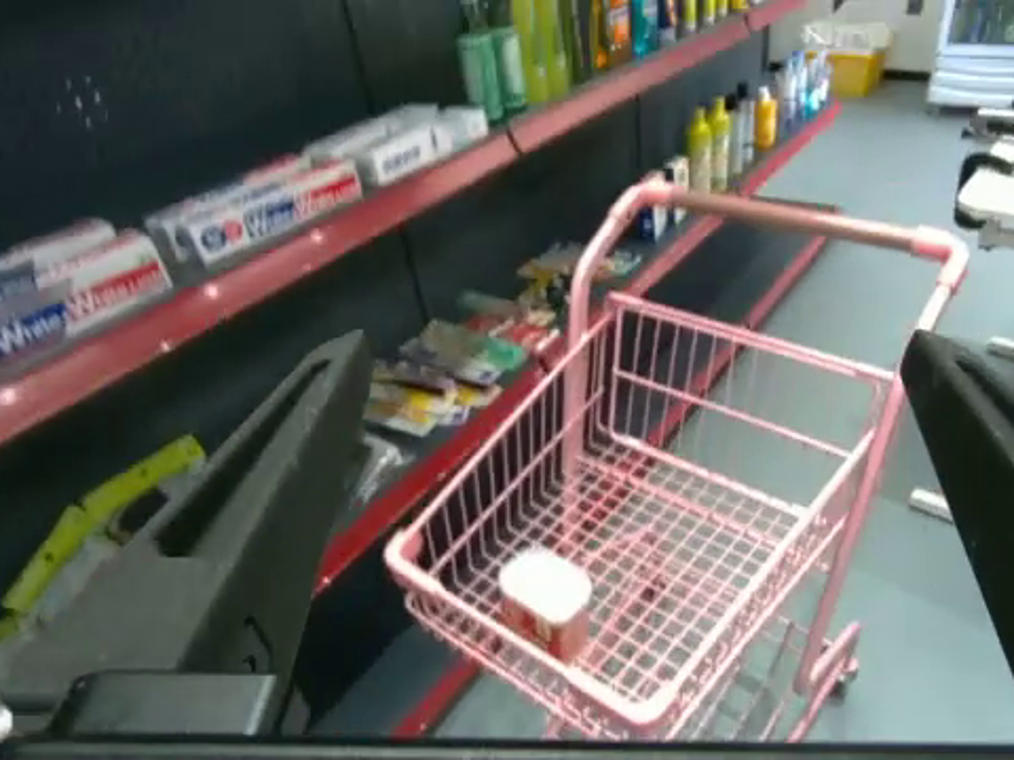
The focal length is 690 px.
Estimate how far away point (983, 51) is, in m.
3.163
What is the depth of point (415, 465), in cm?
106.8
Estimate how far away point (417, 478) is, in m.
1.039
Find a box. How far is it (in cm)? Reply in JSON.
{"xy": [227, 231], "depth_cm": 76.5}
